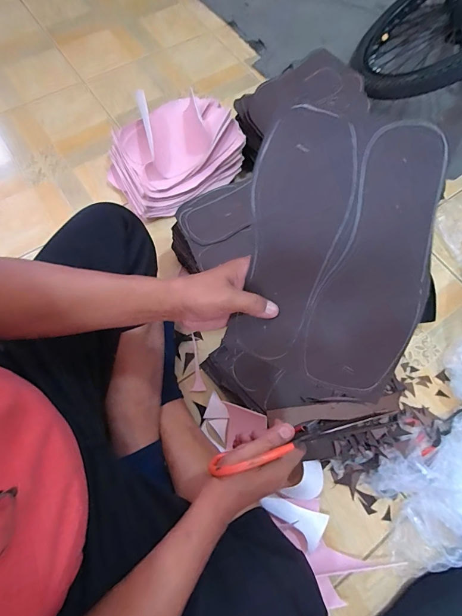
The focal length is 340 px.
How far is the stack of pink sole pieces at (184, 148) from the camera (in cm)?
74.5
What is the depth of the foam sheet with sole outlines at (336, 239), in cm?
34.6
